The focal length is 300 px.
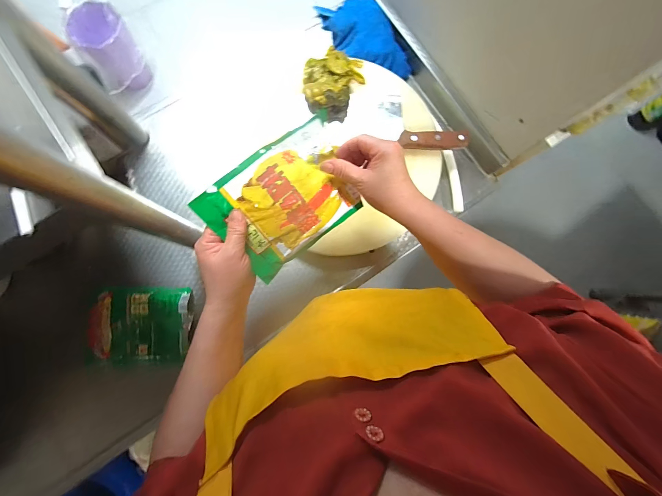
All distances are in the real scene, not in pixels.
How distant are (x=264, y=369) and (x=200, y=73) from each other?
227.1cm

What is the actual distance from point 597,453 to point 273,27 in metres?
2.418

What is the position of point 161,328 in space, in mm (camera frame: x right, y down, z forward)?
(-287, 137, 500)

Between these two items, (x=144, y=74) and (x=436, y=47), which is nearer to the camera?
(x=436, y=47)

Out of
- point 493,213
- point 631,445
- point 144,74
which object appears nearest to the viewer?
point 631,445

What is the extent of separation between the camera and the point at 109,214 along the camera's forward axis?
0.283 metres

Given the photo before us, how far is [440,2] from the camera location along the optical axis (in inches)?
20.36

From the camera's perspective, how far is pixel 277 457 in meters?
0.202

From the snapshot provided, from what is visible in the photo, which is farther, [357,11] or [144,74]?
[144,74]

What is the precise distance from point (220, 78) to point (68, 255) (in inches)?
76.02

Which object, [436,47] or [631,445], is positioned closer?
[631,445]

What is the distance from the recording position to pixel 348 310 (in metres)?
0.303

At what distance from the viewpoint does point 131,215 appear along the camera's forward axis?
0.991 ft

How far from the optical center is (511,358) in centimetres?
21.3

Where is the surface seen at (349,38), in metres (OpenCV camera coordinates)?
(0.035, -0.400, 0.565)

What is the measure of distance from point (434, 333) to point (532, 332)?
71 mm

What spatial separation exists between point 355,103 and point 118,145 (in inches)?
17.39

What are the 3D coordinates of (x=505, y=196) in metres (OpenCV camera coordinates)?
(0.980, -0.290, 1.657)

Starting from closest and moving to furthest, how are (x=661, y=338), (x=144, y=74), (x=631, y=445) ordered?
(x=631, y=445), (x=661, y=338), (x=144, y=74)

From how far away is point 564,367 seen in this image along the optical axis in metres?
0.200

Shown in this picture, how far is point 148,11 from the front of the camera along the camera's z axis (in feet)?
5.473

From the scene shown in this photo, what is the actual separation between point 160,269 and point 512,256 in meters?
0.569

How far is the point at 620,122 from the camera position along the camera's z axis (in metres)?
1.632
